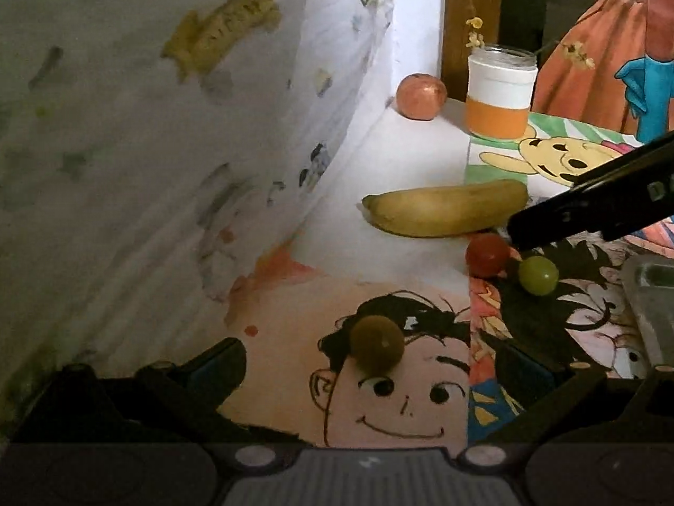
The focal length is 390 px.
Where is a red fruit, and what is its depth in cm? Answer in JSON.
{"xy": [488, 251], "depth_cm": 24.6}
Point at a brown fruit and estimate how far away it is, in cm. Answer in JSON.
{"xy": [420, 93], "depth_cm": 46.1}
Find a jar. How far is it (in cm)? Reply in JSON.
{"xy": [503, 74], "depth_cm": 39.5}
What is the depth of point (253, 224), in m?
0.180
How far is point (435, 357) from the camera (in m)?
0.204
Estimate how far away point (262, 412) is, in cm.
17.2
